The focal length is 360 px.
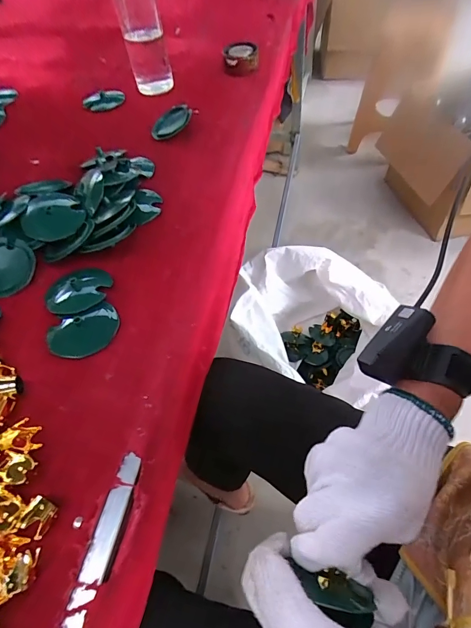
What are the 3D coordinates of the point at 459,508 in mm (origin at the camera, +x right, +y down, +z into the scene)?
(219, 191, 329)

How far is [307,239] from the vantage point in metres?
1.657

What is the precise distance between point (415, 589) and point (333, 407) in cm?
20.6

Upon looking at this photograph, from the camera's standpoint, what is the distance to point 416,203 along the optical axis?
4.962ft

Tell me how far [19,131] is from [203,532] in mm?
934

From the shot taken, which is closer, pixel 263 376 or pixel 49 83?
pixel 263 376

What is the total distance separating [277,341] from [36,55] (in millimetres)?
792

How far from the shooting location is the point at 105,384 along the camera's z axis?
1.183 feet

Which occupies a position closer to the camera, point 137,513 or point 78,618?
point 78,618

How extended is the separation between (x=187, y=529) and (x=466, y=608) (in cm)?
80.3

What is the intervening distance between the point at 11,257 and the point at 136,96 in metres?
0.426

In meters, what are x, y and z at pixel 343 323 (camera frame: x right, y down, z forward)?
(0.298, 0.031, 0.983)

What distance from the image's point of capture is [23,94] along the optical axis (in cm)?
78.2

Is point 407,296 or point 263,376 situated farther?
point 407,296

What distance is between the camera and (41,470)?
309mm

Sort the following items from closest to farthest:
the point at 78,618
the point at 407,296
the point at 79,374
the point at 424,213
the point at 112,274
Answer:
the point at 78,618
the point at 79,374
the point at 112,274
the point at 407,296
the point at 424,213

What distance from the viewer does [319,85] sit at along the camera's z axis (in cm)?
223.3

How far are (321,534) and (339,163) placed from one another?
1.994m

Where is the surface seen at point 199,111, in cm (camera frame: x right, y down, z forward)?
(-5.9, -34.4, 66.6)

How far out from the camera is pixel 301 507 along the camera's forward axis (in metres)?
0.253

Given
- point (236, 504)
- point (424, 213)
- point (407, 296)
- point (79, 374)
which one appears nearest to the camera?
point (79, 374)

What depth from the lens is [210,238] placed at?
0.523 metres

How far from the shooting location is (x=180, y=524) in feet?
2.850
